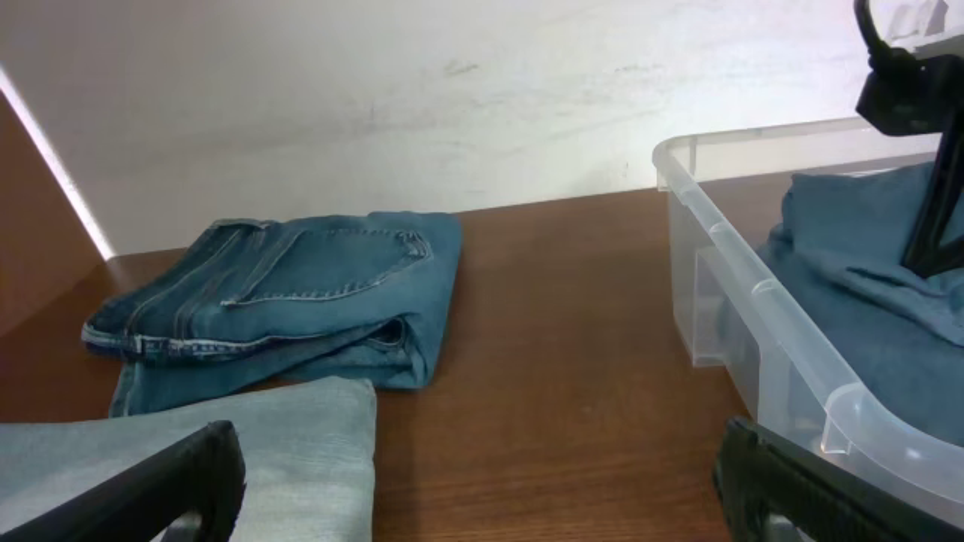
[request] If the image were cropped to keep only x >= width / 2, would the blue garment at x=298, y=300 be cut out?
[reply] yes
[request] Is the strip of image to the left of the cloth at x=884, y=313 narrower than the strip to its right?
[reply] no
